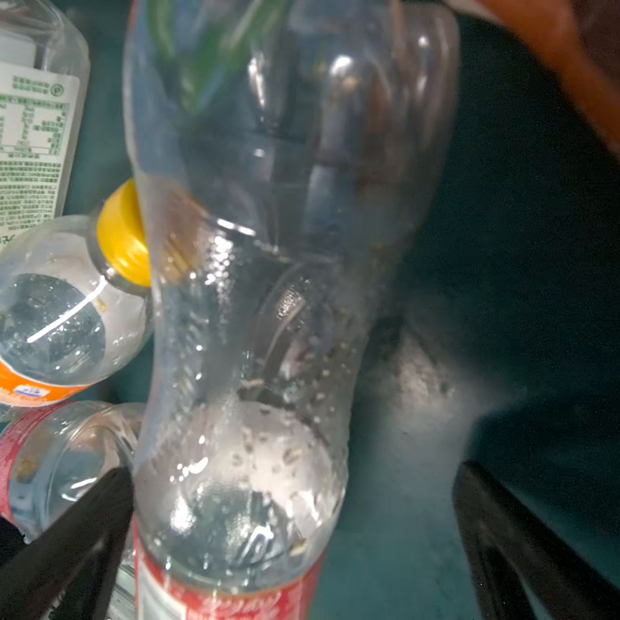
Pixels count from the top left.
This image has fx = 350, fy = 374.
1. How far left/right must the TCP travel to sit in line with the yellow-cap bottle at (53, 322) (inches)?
About 3.2 in to the left, I think.
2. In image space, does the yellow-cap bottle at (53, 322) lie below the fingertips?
No.
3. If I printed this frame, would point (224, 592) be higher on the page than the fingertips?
No.
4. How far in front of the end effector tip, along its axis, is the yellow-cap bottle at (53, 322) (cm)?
Looks like 4.5 cm.
